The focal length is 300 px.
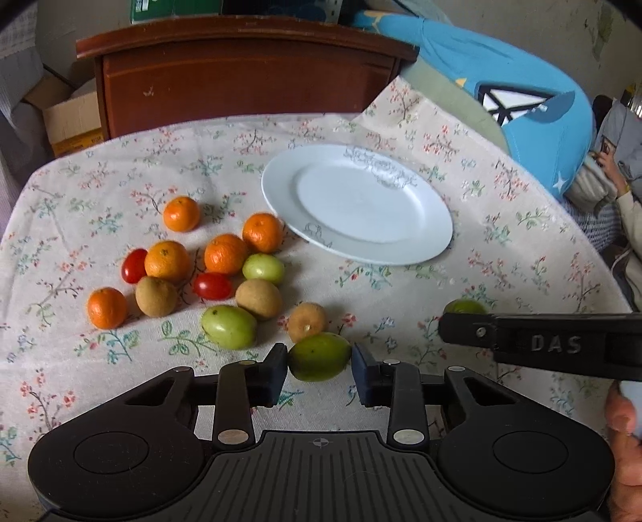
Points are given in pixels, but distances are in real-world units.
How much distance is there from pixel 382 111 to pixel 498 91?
194 mm

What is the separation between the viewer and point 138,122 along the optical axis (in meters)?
0.306

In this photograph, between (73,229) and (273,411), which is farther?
(73,229)

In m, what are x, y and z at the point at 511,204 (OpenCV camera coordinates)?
(0.230, -0.089, 0.304)

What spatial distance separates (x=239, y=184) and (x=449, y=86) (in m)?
0.329

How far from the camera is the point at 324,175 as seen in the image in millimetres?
323

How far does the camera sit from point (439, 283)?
0.833ft

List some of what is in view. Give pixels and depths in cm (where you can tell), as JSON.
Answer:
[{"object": "cardboard box", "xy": [72, 120]}, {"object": "blue cushion", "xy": [521, 105], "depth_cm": 25.6}, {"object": "green fruit", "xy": [319, 355], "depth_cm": 14.1}, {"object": "wooden cabinet", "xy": [240, 76], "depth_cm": 32.6}, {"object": "empty white plate", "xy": [356, 202], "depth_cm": 30.2}]

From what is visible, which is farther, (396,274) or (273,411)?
(396,274)

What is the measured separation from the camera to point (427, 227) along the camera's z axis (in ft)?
0.965

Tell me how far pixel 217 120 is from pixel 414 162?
0.288 metres

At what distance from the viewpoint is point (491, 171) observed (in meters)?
0.323

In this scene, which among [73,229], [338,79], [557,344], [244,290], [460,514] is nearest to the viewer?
[460,514]

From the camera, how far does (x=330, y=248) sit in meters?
0.234

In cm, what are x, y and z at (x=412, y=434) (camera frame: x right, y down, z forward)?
(2.1, 3.7, 6.2)

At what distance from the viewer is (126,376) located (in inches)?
5.95

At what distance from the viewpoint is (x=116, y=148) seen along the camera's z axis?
30.0cm

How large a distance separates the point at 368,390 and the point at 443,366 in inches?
4.80
